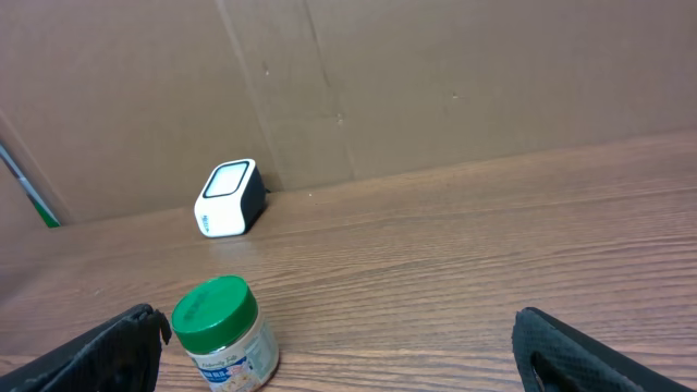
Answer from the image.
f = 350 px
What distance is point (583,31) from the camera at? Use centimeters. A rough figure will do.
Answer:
48 centimeters.
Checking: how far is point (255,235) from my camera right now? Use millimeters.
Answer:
Roughly 568 millimeters.
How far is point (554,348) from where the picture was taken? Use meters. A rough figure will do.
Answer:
Point (554,348) sits about 0.08 meters away.
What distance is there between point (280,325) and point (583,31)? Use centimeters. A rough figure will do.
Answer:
About 55 centimeters, straight-line.
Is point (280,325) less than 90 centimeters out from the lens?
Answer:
yep
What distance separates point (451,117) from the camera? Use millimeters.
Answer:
It's 575 millimeters away.
